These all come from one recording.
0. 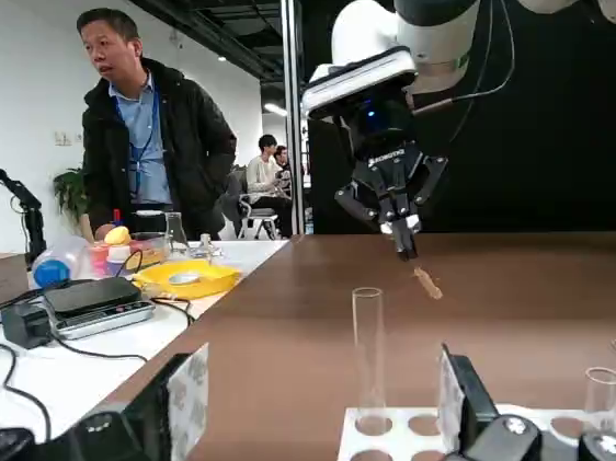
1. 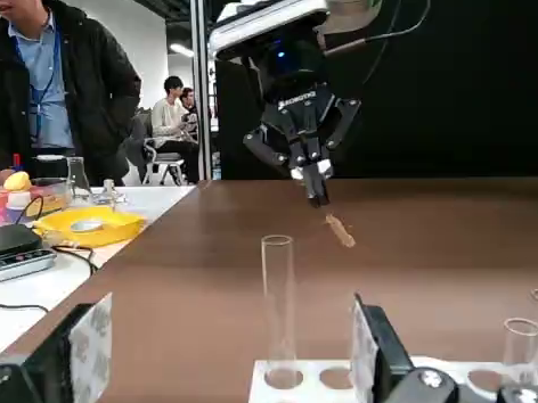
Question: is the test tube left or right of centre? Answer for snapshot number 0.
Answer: right

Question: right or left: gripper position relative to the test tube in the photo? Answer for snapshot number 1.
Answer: left

